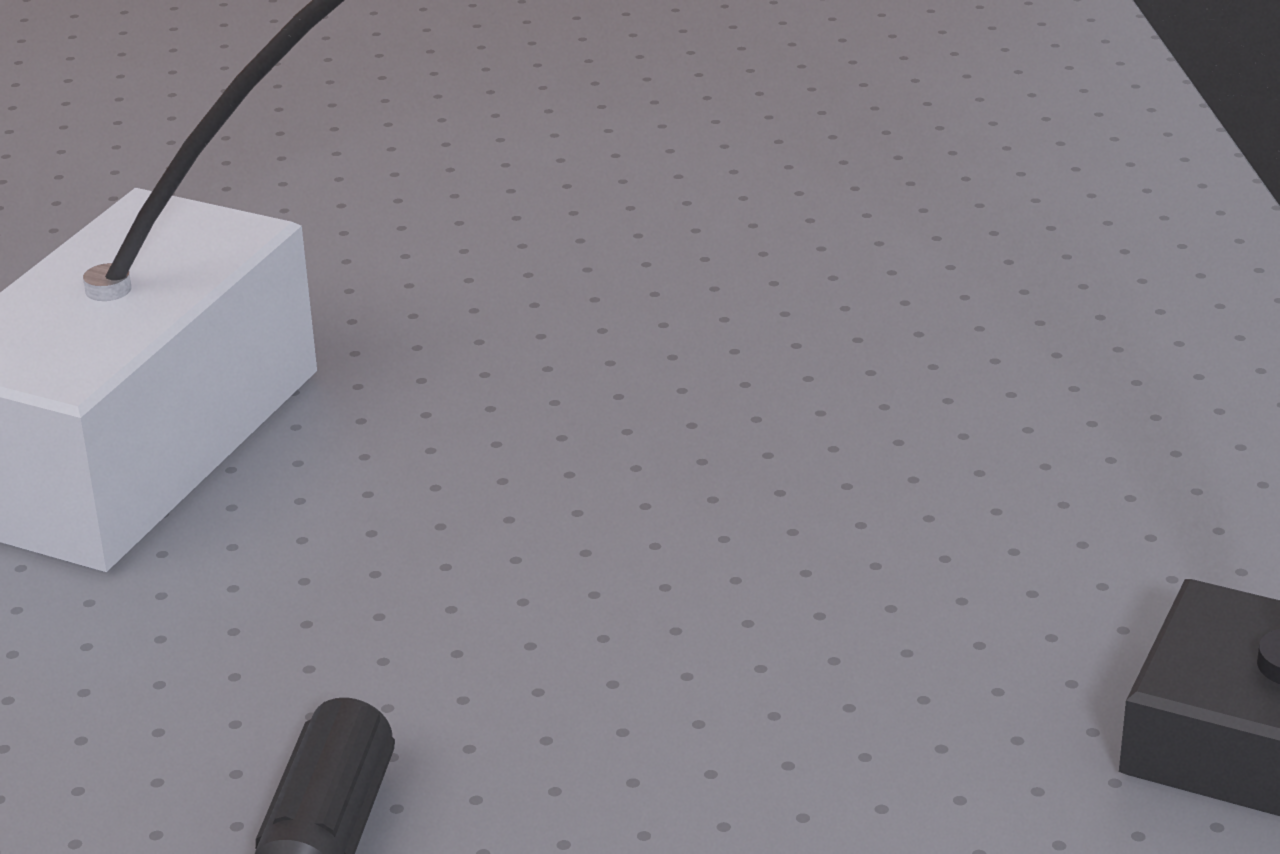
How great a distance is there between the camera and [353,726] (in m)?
0.648

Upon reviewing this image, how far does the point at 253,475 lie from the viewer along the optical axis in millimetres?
777

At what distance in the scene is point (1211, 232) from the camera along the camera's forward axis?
0.885 m

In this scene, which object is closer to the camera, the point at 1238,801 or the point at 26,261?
the point at 1238,801

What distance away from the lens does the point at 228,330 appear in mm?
767

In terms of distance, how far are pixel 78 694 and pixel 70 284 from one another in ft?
0.434

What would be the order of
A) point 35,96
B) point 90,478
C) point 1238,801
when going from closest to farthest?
point 1238,801 < point 90,478 < point 35,96

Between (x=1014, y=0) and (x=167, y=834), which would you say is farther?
(x=1014, y=0)

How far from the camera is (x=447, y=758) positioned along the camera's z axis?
2.195ft

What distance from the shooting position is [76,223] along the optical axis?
0.909 metres

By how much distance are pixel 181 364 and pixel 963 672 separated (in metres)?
0.237

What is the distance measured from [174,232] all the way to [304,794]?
0.225m

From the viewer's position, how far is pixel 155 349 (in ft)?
2.411

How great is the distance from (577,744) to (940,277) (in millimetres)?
258

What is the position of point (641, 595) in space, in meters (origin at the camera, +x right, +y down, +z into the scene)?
(0.000, 0.046, 0.724)

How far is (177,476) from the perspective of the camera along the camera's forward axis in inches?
29.89

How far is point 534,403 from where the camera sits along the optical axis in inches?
31.75

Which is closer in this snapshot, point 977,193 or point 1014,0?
point 977,193

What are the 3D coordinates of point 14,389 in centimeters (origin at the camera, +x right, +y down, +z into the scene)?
(-17.0, -1.0, 71.6)

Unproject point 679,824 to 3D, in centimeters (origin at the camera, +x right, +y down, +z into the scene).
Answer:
(1.0, 9.7, 64.6)

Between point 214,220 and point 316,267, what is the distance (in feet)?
0.292

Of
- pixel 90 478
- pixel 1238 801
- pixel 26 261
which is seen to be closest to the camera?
pixel 1238 801

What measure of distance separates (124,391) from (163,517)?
0.049 metres
